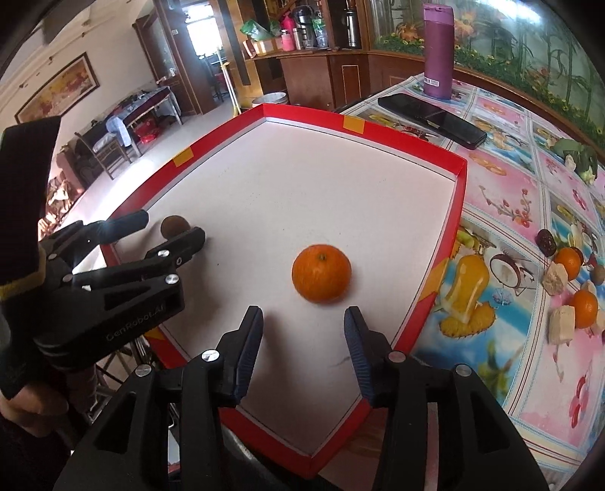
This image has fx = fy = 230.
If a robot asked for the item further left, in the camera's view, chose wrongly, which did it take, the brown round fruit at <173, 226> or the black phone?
The black phone
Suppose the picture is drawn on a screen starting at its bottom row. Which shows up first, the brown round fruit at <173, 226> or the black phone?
The brown round fruit
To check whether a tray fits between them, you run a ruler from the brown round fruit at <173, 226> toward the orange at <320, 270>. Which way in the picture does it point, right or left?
Right
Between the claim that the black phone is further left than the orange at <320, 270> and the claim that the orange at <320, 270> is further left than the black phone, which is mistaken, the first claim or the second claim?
The first claim
